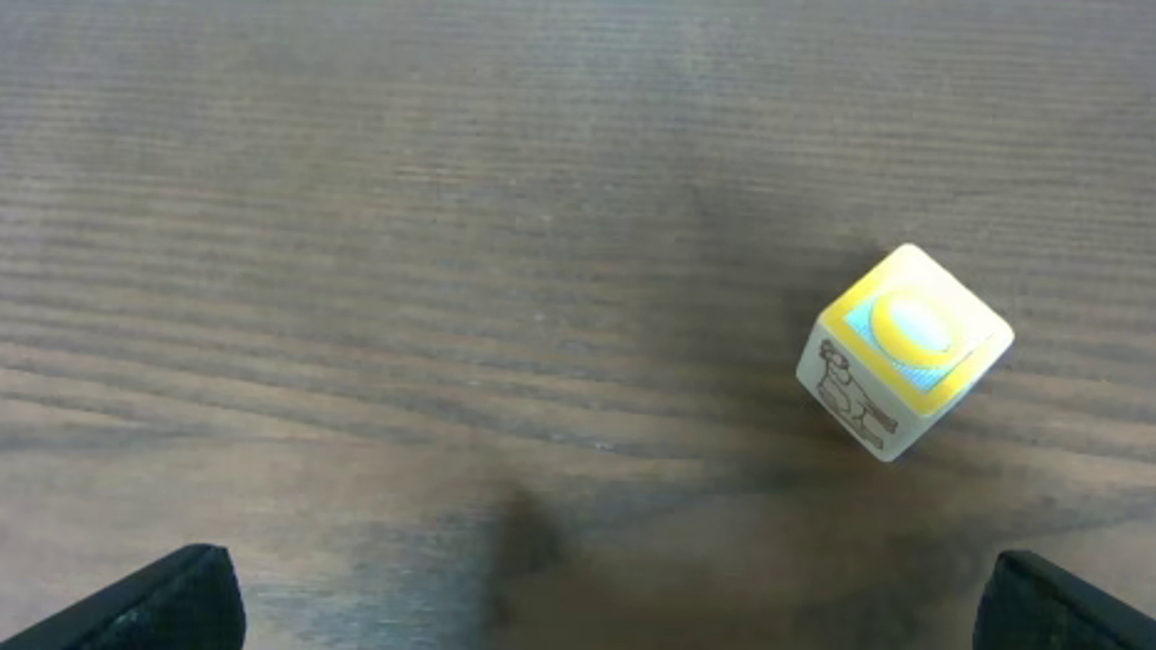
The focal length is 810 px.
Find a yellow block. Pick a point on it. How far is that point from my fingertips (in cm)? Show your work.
Where the fingertips would meet: pixel (592, 591), depth ≈ 9.5 cm
Yellow block: pixel (904, 351), depth ≈ 16.3 cm
Ahead = object depth - fingertip depth = 16.3 - 9.5 = 6.8 cm
Right of the fingertips ≈ 6.2 cm
Down from the fingertips ≈ -2.5 cm
Total distance = sqrt(ahead^2 + right^2 + down^2) = sqrt(6.8^2 + 6.2^2 + (-2.5)^2) = 9.5 cm
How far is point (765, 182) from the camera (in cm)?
22.3
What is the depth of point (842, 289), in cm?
20.7
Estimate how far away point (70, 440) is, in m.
0.196
